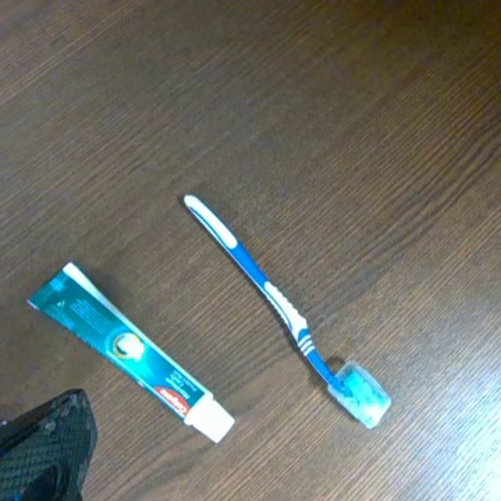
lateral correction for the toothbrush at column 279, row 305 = left
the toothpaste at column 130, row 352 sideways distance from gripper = left: 10.7 centimeters
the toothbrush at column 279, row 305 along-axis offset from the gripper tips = 17.5 centimeters
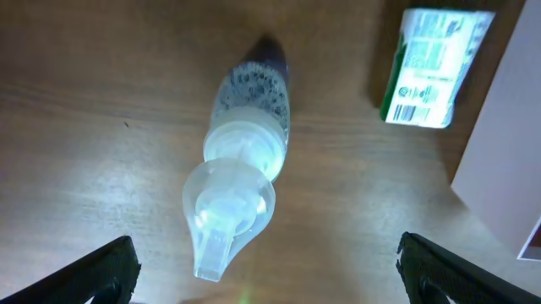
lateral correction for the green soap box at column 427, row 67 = right
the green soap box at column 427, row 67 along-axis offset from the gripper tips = 13.9 centimeters
